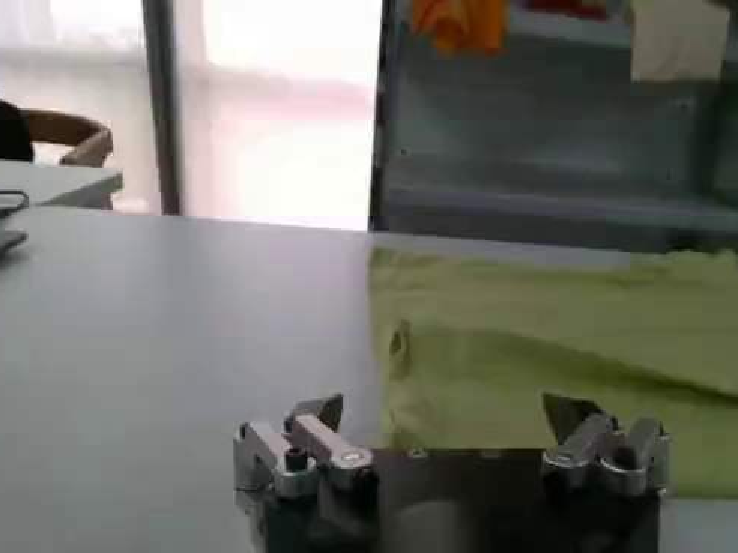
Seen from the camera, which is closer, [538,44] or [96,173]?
[96,173]

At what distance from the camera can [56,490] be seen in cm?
20.6

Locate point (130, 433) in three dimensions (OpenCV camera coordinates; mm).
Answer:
(-110, 73, 239)

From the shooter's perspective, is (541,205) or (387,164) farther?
(387,164)

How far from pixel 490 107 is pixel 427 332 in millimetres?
1170

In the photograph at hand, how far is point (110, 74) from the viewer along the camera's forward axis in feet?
5.323

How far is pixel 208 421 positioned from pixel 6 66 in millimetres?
1866

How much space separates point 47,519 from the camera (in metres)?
0.194

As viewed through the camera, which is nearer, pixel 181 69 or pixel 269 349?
pixel 269 349

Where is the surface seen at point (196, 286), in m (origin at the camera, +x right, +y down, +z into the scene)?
(-0.131, 0.008, 0.393)

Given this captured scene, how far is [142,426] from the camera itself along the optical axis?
24.4 cm

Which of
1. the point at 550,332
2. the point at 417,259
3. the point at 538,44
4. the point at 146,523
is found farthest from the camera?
the point at 538,44

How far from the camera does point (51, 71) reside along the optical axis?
1630 millimetres

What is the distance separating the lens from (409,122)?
4.527ft

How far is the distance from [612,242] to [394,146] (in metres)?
0.723

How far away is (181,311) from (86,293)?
2.94 inches

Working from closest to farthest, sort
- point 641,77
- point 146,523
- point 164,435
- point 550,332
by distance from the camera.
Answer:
point 146,523, point 164,435, point 550,332, point 641,77

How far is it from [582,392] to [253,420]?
187 millimetres

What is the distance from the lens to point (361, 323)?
352mm

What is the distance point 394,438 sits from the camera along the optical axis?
236mm

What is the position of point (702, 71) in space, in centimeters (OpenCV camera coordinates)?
(68.6, -42.3, 95.9)

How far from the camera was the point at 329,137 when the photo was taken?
160.3cm

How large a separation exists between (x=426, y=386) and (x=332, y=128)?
4.669 feet
